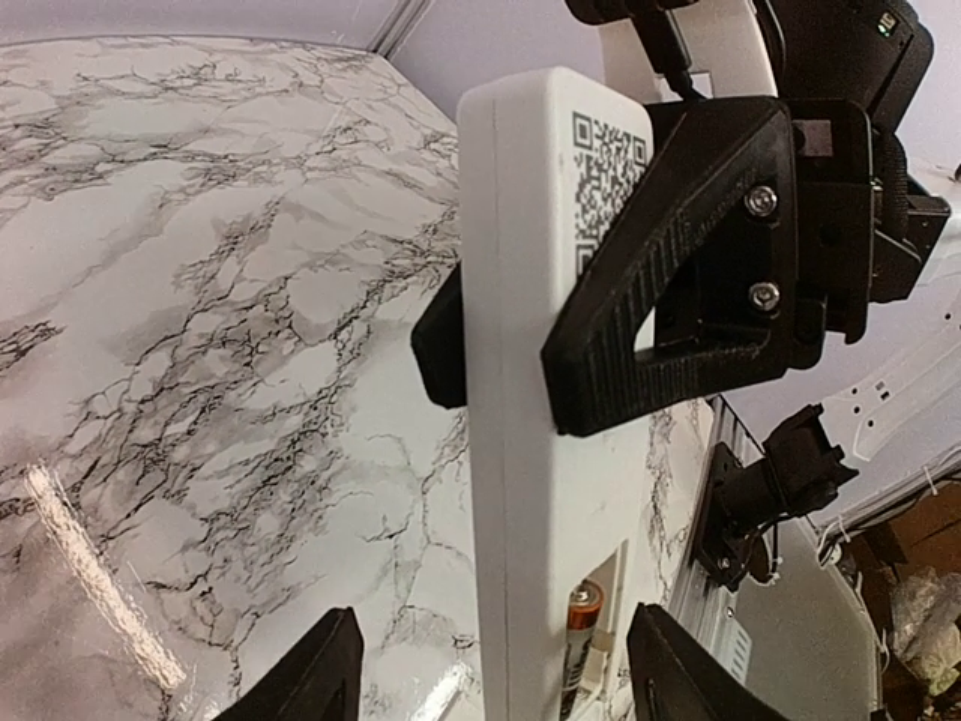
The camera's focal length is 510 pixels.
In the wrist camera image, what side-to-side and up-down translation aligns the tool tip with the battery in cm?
1.8 centimeters right and 0.8 centimeters up should do it.

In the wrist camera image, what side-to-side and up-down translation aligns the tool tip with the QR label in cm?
1.8 centimeters right and 8.8 centimeters up should do it.

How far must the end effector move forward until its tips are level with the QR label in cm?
Around 1.8 centimeters forward.

